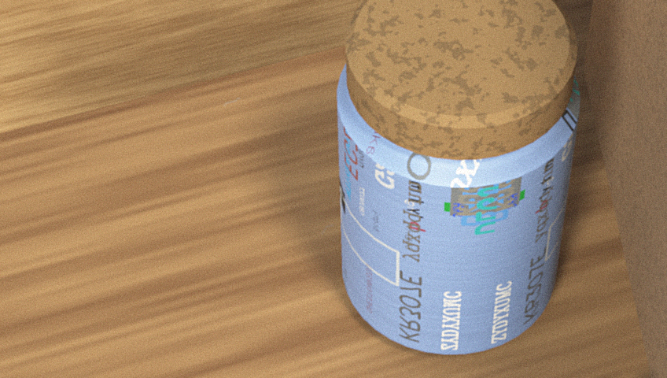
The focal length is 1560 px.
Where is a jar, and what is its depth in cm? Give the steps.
Pixel: (455, 166)
Endpoints: (340, 177), (569, 177)
Size in the image = 569 - 340 = 229 px
Physical size ~ 5.8 cm
Distance from the camera = focal length * physical size / size in the image = 1560 * 5.8 / 229 = 39.5 cm
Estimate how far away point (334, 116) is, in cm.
48.8
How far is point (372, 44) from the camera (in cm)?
37.2
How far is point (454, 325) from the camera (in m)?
0.413
